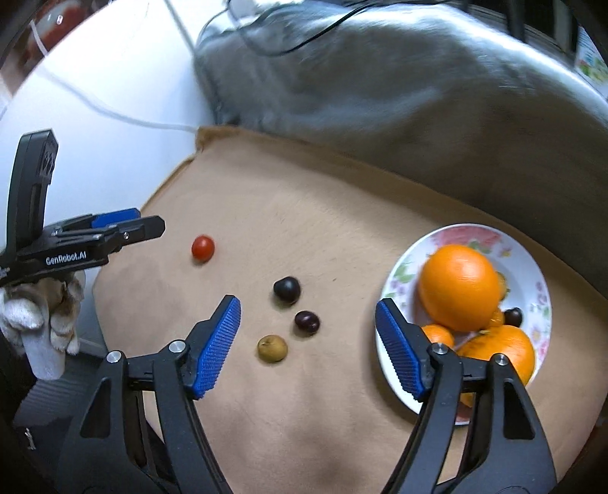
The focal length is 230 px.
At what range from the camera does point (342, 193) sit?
275mm

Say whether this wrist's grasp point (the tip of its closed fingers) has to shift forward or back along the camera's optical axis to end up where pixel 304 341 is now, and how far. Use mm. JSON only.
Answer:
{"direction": "forward", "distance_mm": 76}

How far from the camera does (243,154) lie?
0.37 metres

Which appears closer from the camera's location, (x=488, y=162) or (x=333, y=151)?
(x=488, y=162)

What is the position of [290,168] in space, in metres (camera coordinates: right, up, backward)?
(-0.023, 0.102, -0.319)

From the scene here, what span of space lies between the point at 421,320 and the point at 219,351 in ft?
0.55

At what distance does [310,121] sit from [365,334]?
0.23 meters

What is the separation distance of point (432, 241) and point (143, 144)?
460mm

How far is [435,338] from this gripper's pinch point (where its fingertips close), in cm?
10.2

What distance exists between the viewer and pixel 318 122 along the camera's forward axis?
241 millimetres

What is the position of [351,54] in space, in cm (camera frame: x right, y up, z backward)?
(4.1, 16.9, -16.0)

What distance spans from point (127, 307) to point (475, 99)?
0.48 meters

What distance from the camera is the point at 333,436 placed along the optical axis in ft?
0.50

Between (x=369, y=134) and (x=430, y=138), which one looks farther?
(x=369, y=134)

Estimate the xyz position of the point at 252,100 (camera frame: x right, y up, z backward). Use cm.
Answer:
(-8.6, 22.2, -31.5)

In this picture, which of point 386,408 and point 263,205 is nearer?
point 386,408

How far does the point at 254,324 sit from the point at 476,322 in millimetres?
205

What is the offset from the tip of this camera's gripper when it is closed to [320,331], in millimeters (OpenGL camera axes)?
(12, -49, -78)

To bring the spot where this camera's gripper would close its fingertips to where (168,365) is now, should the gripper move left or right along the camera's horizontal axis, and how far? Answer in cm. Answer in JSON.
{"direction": "left", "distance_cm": 4.6}

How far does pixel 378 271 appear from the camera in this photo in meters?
0.22

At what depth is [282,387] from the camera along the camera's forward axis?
0.613 feet

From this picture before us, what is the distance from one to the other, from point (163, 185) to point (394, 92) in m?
0.42

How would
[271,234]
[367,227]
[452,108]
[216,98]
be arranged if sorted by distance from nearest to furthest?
[452,108]
[367,227]
[271,234]
[216,98]

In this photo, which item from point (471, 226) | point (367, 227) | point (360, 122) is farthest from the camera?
point (367, 227)

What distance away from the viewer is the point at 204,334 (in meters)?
0.08

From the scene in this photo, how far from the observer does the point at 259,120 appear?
1.138ft

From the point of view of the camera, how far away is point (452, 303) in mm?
139
